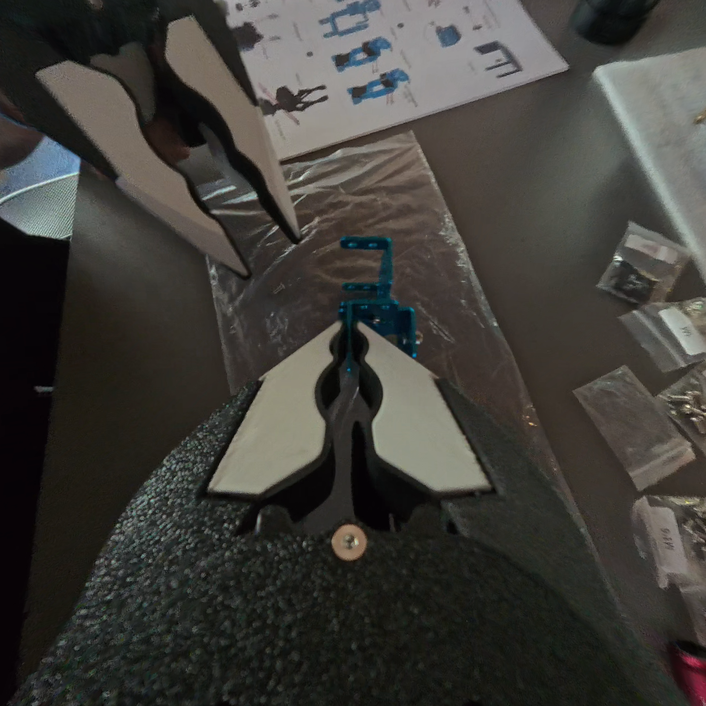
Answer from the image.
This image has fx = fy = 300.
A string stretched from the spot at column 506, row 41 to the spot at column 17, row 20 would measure 328 mm.
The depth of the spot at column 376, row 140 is 234 mm.
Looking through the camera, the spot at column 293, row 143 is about 236 mm away.
